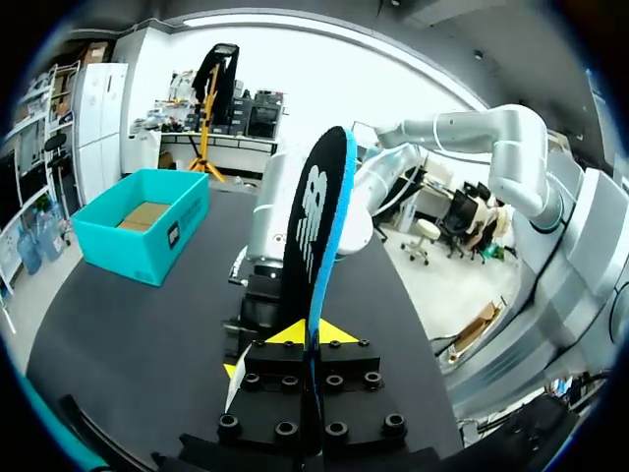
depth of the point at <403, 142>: 50 cm.
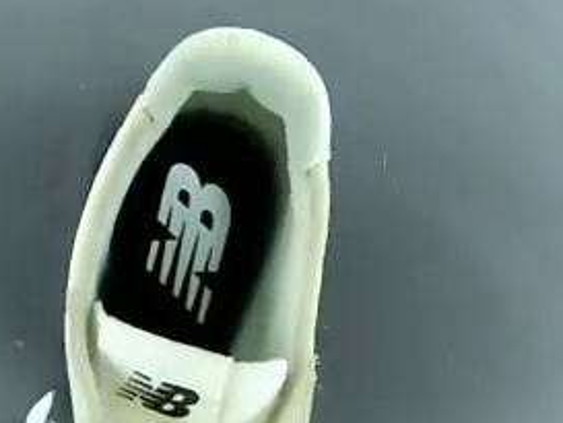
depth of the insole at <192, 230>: 17 cm.
